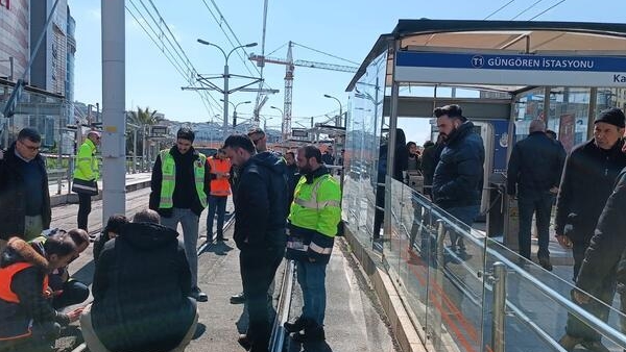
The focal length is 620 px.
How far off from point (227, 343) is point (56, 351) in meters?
1.43

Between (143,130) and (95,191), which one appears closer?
(95,191)

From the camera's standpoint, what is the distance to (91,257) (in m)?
9.01

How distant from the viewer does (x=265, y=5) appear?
4075cm

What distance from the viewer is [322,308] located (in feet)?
18.3

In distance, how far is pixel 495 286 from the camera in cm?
314

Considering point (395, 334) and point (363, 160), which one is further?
point (363, 160)

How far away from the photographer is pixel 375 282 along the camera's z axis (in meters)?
7.69

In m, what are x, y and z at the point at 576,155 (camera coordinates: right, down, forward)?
(2.13, -0.16, 5.08)

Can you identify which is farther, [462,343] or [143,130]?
[143,130]

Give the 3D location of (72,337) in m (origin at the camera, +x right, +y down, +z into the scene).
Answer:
(-2.16, 1.45, 5.40)

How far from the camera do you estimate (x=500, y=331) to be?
310 cm

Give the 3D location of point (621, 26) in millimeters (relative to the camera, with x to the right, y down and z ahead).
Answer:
(3752, -1821, 7702)

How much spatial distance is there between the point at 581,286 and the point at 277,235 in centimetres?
223

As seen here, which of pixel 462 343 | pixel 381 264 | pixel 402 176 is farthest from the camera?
pixel 402 176

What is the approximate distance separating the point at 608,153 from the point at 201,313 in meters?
4.06

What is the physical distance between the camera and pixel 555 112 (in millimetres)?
11828

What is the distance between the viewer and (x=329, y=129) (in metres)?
23.1

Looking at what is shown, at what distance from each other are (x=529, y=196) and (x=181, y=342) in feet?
15.7

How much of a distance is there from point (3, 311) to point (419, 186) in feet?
25.1

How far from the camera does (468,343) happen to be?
373 cm

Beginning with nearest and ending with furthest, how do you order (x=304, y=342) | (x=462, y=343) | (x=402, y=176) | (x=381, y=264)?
(x=462, y=343) → (x=304, y=342) → (x=381, y=264) → (x=402, y=176)

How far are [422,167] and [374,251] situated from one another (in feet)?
8.61
